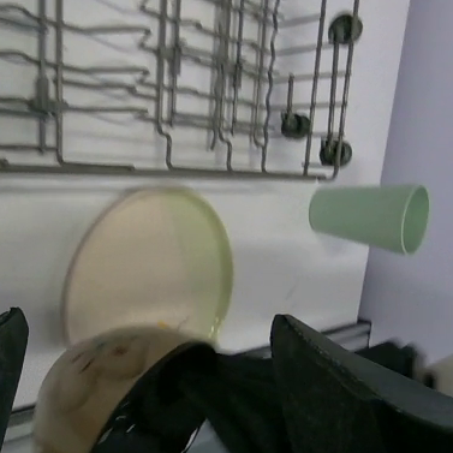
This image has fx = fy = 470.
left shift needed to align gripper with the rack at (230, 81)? no
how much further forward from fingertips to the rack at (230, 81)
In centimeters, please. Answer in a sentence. Counting only the direction the gripper points, the rack at (230, 81) is ahead of the jaw tips by 36.5 centimeters.
